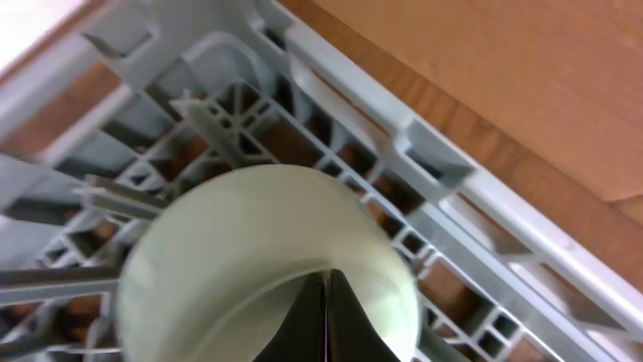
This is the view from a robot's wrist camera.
depth at the rack seen at <403, 141>: 14.0 cm.
depth of the mint bowl seen at <241, 231>: 10.4 cm.
which farther the point at <421, 18> or the point at <458, 112>: The point at <458, 112>.
the mint bowl seen at <241, 231> to the point at <421, 18> straight line: 17.2 cm.
measured distance the point at <591, 273> to the point at <35, 288>: 22.2 cm.
depth at the point at <109, 224>: 21.7 cm.
